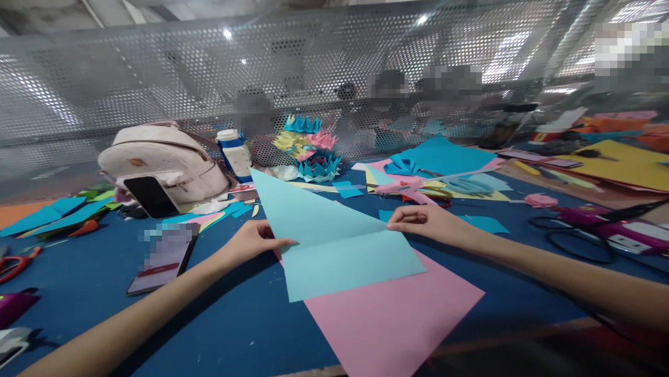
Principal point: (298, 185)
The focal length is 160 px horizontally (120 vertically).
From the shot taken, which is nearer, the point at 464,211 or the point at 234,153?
the point at 464,211

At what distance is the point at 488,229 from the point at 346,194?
282mm

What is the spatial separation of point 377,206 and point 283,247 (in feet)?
0.82

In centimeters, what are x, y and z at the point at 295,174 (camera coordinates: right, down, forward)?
(-1.0, -5.1, 54.8)

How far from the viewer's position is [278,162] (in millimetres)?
612

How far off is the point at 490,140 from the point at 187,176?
1.07 meters

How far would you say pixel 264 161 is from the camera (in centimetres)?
61.7

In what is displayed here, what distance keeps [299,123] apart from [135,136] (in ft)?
1.29

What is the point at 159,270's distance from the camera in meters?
0.28

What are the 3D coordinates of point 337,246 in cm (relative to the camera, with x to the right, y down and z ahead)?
(6.6, 13.8, 27.6)

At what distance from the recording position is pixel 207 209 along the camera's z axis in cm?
43.3

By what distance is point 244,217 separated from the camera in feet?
1.34

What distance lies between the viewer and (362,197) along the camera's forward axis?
1.408 ft

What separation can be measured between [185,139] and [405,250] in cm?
56.4

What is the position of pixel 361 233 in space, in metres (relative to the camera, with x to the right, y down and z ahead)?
(0.110, 0.110, 0.282)

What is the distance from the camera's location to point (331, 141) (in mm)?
490

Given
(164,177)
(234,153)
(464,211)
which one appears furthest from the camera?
(234,153)

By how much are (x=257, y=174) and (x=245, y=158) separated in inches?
9.38

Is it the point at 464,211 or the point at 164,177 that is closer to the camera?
the point at 464,211

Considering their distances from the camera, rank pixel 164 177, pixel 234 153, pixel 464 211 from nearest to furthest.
pixel 464 211 → pixel 164 177 → pixel 234 153

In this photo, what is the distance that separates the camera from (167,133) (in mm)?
391

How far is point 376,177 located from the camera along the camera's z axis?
1.671 feet
